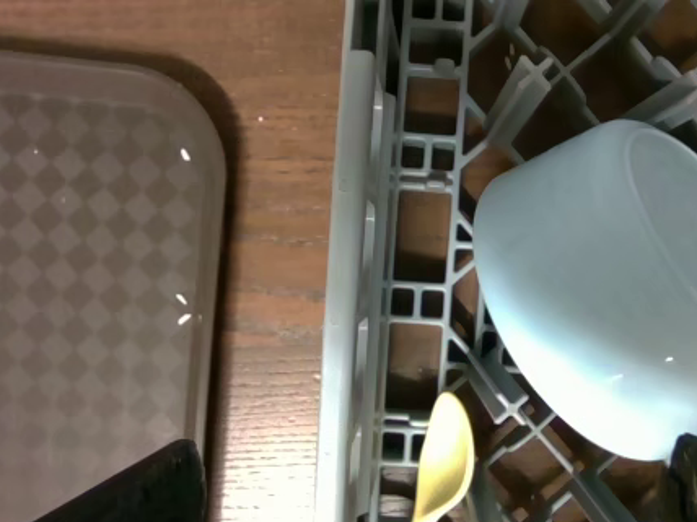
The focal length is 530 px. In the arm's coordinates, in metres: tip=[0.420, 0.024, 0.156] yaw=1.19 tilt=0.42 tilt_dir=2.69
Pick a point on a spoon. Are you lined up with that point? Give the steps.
Spoon: pixel (447, 461)
Spot straight below the gripper: (416, 360)
Error right in the picture ≈ 0.013 m
Error up in the picture ≈ -0.039 m
Picture right, in the arm's axes = (cos(yaw), sin(yaw)) = (cos(1.19), sin(1.19)) = (0.372, 0.928)
Picture up, in the arm's axes = (-sin(yaw), cos(yaw)) = (-0.928, 0.372)
Move = error right × picture right + error up × picture up = 0.013 × (0.372, 0.928) + (-0.039) × (-0.928, 0.372) = (0.041, -0.002) m
New position = tip + move = (0.420, 0.024) + (0.041, -0.002) = (0.461, 0.022) m
Distance to move = √(0.041² + (-0.002)²) = 0.041 m
Lined up (within 0.02 m)? 0.041 ≥ 0.02, so no
